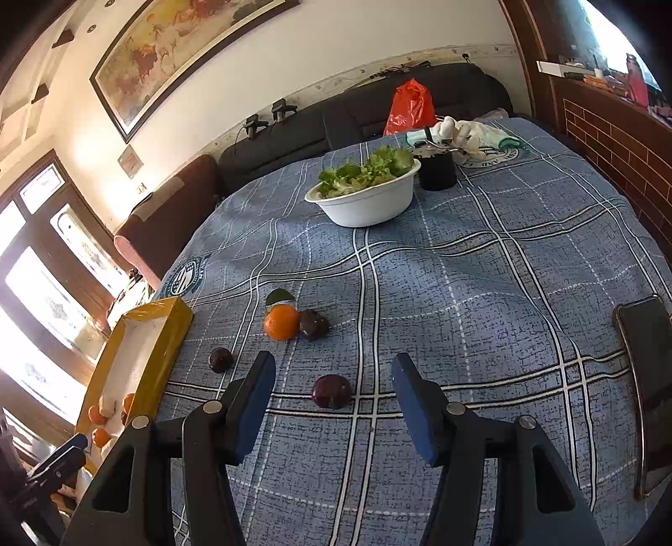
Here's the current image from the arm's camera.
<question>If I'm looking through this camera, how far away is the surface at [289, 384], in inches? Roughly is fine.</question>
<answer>It's about 9 inches away.</answer>
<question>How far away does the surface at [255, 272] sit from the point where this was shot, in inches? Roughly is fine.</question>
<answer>14 inches from the camera.</answer>
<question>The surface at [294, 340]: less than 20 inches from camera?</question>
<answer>Yep</answer>
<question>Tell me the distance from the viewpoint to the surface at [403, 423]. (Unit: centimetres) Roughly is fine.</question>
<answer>Maybe 16 centimetres.</answer>
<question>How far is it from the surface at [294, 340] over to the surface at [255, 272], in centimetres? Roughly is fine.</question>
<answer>Approximately 14 centimetres.</answer>
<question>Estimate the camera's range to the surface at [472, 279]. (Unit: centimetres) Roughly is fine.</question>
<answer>Depth: 19 centimetres.</answer>
